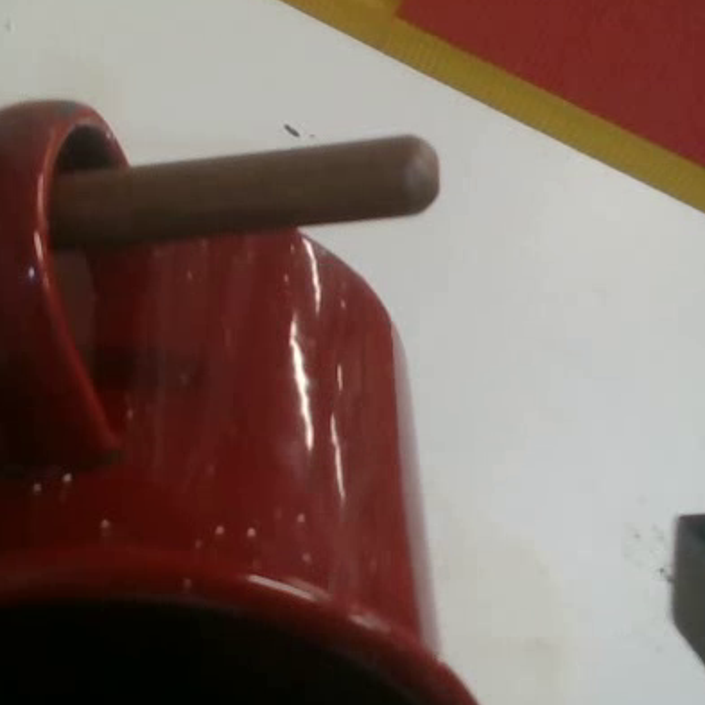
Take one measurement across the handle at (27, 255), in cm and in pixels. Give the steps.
True size ≈ 5.0 cm
Opposite edges: (22, 465), (31, 103)
Size in pixels = √((31 - 22)² + (465 - 103)²) = 362 px
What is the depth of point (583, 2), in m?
0.703
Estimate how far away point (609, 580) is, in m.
0.329
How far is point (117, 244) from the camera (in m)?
0.142
